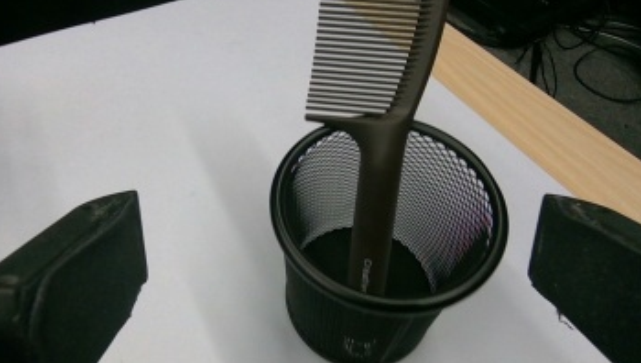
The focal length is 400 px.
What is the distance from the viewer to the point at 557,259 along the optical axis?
8.4 centimetres

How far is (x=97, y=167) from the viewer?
11.10 inches

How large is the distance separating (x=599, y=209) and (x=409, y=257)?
163mm

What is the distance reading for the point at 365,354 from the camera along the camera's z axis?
189 mm

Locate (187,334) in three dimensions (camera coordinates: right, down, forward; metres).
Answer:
(-0.073, 0.084, 0.213)

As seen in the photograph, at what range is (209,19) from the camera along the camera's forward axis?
40.1cm

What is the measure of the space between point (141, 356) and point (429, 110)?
26.9cm

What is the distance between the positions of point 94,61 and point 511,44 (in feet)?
4.726

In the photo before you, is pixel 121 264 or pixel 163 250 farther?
pixel 163 250

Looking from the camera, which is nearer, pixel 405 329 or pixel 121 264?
pixel 121 264

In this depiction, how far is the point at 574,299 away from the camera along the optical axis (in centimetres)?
8.1

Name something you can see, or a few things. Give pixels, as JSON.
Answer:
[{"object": "cup", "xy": [392, 319]}]

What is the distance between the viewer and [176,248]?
24.5cm

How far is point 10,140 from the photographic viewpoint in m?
0.294

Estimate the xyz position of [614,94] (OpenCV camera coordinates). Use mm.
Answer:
(941, -279, 1311)

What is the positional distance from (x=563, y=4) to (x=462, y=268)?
1.619 m

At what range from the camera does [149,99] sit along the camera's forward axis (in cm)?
32.7
